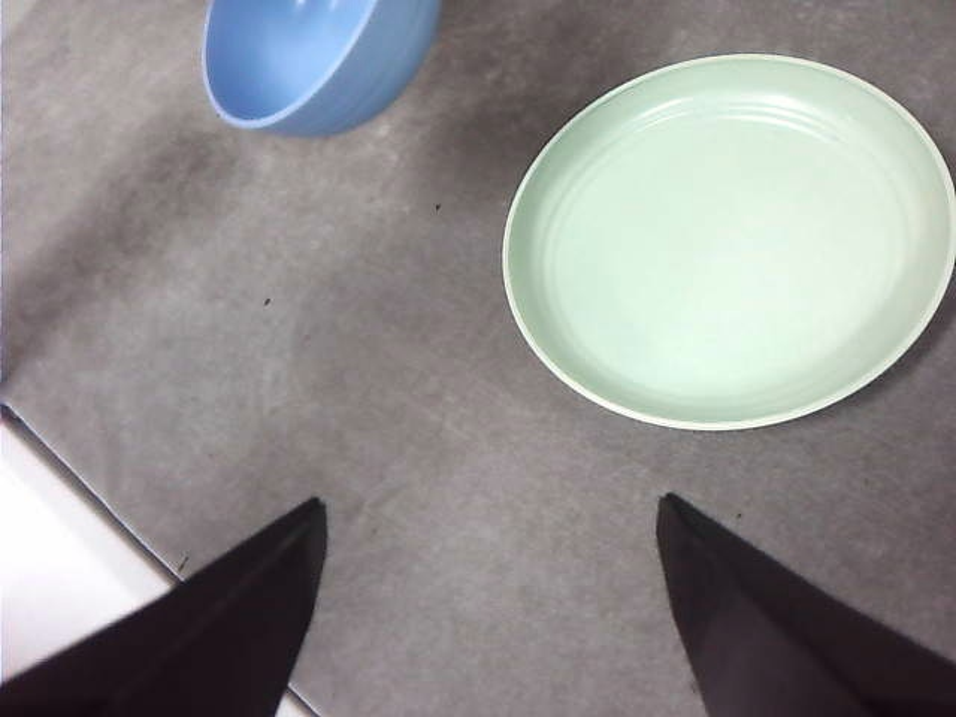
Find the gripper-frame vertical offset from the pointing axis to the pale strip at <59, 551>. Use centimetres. 18.1 cm down
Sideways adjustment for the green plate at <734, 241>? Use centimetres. 12.1 cm to the right
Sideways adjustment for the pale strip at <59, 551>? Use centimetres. 25.5 cm to the left
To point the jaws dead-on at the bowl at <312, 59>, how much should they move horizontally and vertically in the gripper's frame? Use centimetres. 9.4 cm to the left, then 8.9 cm up
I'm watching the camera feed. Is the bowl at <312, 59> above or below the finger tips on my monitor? above
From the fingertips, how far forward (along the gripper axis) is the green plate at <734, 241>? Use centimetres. approx. 22.9 cm
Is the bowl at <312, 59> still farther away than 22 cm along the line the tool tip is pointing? yes
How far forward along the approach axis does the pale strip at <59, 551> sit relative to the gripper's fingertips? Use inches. approx. 9.0 in
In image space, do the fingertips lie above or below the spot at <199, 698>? above
